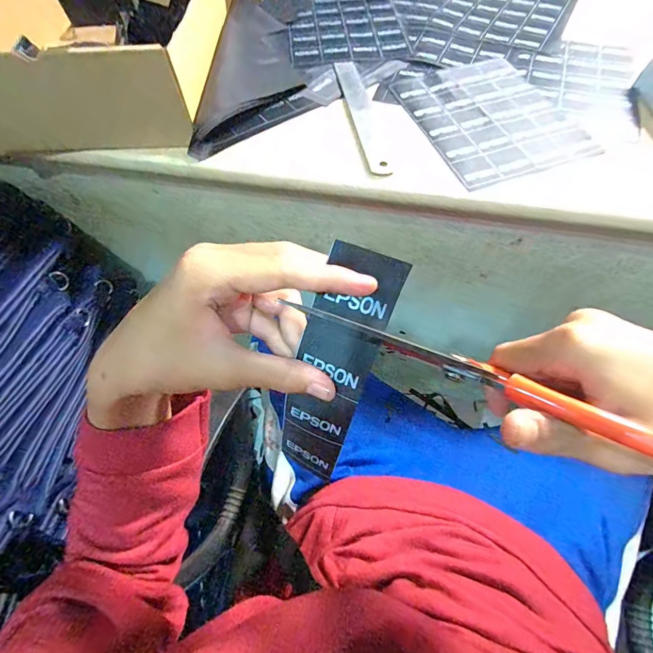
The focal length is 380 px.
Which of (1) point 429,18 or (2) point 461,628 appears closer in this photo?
(2) point 461,628

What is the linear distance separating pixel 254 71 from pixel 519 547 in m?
0.602

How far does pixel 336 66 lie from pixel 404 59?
92 mm

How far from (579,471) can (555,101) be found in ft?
1.424

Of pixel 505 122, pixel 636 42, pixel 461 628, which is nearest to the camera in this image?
pixel 461 628

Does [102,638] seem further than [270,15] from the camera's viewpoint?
No

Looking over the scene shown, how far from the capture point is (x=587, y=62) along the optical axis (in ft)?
1.624

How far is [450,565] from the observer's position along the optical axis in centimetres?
33.5

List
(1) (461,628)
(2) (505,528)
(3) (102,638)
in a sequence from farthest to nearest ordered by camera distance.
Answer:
(2) (505,528) → (1) (461,628) → (3) (102,638)

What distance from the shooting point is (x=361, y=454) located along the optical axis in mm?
475

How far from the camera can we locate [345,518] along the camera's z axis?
40.1 cm

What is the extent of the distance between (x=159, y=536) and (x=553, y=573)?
1.159 ft

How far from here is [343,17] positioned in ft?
1.870

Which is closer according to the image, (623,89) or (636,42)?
(623,89)

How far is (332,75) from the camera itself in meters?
0.497

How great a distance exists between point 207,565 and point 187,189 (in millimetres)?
469

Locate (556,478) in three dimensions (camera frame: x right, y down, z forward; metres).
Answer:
(0.265, 0.175, 0.444)

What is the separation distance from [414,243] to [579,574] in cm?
40.0

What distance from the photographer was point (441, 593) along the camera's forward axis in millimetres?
319

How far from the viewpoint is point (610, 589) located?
0.400 meters

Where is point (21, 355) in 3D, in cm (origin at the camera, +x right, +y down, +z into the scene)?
(-36.1, 3.5, 45.5)

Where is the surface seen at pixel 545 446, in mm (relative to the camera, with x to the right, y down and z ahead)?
(92, 51, 162)

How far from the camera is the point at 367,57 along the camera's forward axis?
0.515m
